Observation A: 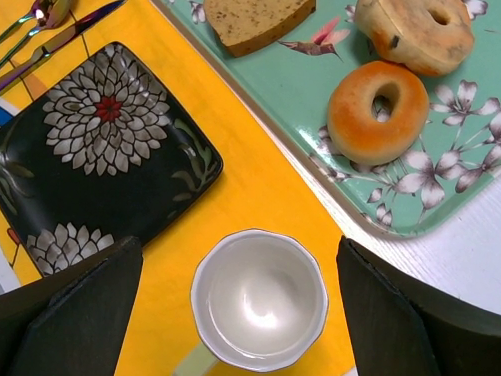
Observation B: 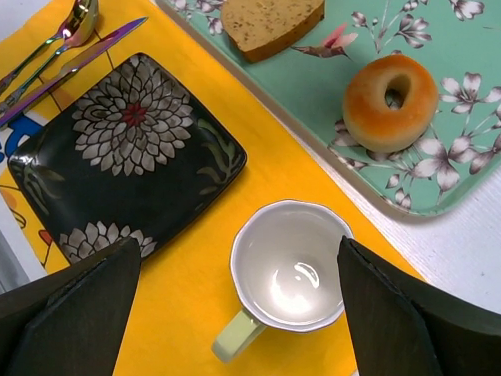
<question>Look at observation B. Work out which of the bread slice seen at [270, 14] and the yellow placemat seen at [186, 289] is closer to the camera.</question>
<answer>The yellow placemat</answer>
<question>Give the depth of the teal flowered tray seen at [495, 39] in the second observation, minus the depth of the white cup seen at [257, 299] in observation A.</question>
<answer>69 mm</answer>
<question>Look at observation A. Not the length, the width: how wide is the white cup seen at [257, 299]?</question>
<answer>Around 78 mm</answer>
